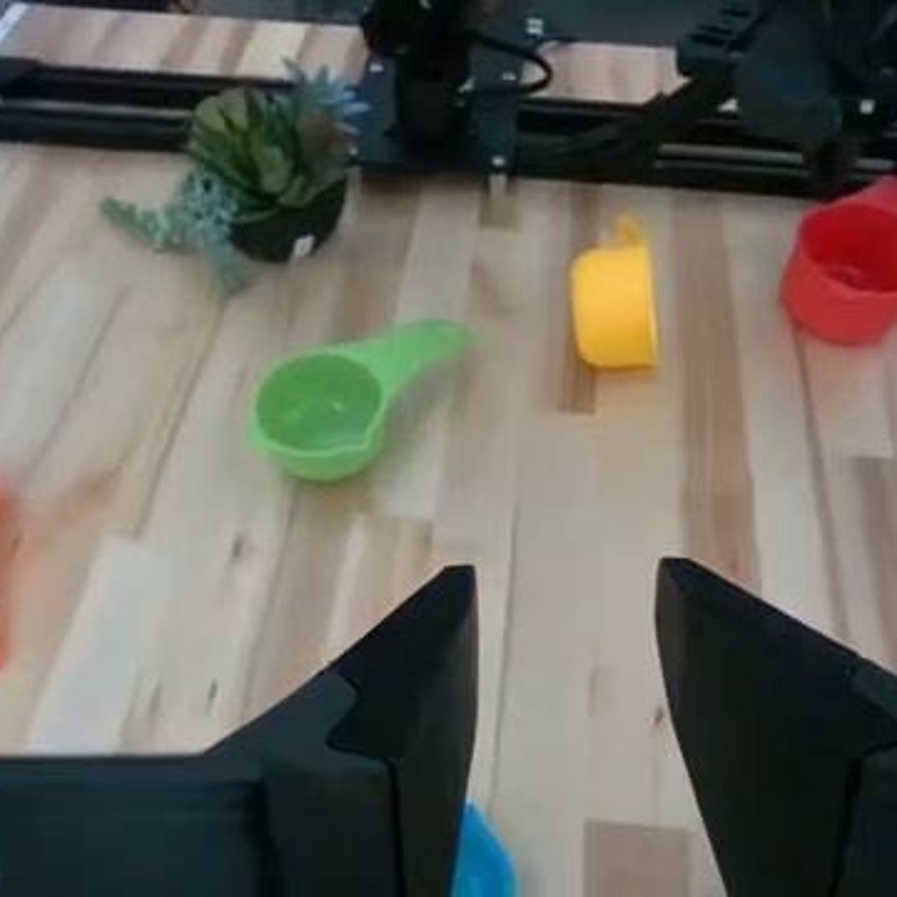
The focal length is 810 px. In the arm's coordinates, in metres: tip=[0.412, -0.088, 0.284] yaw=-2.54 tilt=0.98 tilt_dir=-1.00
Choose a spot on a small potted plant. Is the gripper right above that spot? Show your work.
Small potted plant: pixel (260, 200)
Where the gripper would land: below the picture
Offset right in the picture ≈ -0.142 m
Offset up in the picture ≈ 0.366 m
Picture right, in the arm's axes = (cos(yaw), sin(yaw)) = (cos(-2.54), sin(-2.54)) = (-0.824, -0.566)
Picture up, in the arm's axes = (-sin(yaw), cos(yaw)) = (0.566, -0.824)
Move = offset right × picture right + offset up × picture up = -0.142 × (-0.824, -0.566) + 0.366 × (0.566, -0.824) = (0.324, -0.221) m
Goal = tip + move = (0.412, -0.088) + (0.324, -0.221) = (0.736, -0.309) m
Distance to move = √(0.324² + (-0.221)²) = 0.392 m
Lined up (within 0.02 m)? 0.392 ≥ 0.02, so no
